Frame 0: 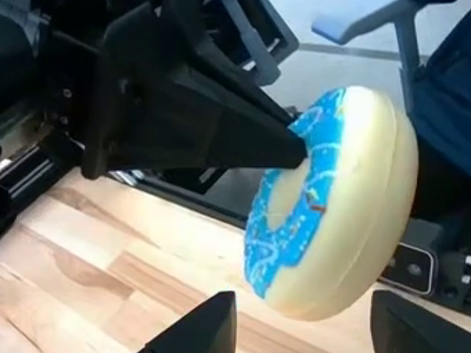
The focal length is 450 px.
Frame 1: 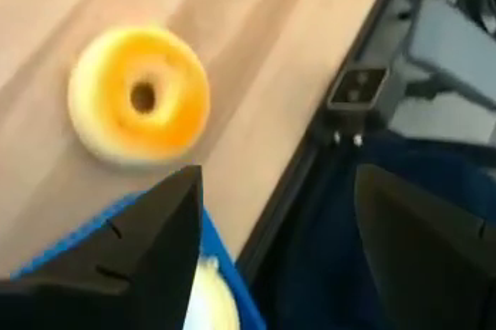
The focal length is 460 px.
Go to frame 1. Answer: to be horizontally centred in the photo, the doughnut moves right.
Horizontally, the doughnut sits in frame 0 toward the right.
